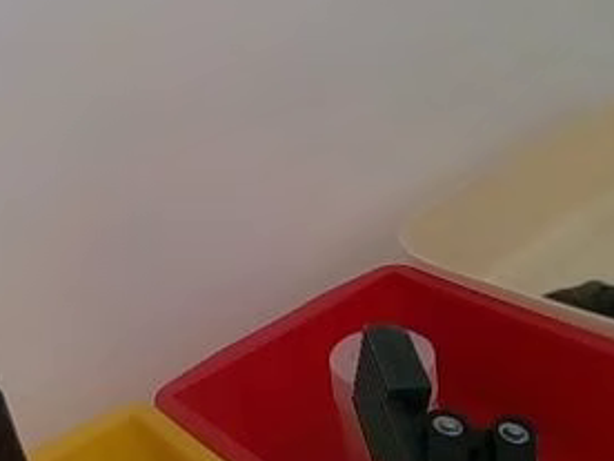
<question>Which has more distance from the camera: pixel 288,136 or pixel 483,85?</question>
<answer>pixel 483,85</answer>
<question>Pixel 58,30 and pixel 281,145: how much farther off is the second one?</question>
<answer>~11.6cm</answer>
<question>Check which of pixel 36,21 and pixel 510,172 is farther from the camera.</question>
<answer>pixel 510,172</answer>
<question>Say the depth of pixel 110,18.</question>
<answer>~46.9cm</answer>
